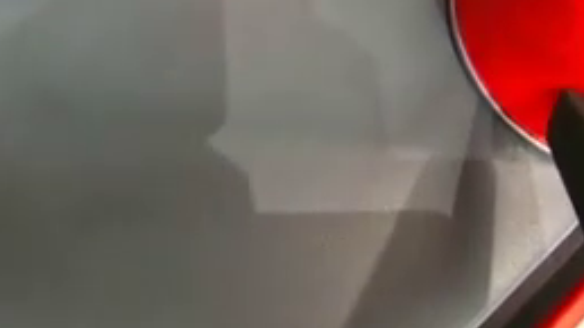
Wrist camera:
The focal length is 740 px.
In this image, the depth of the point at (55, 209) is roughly 0.135 metres.
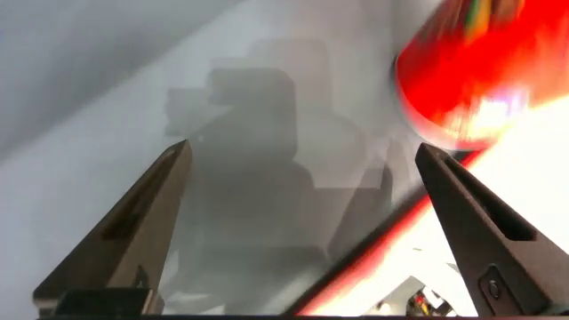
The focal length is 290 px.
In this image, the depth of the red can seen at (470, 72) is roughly 0.112 metres.
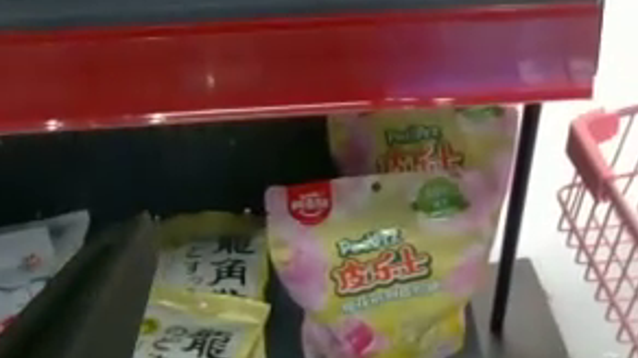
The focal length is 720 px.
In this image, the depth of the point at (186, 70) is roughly 0.304 metres.
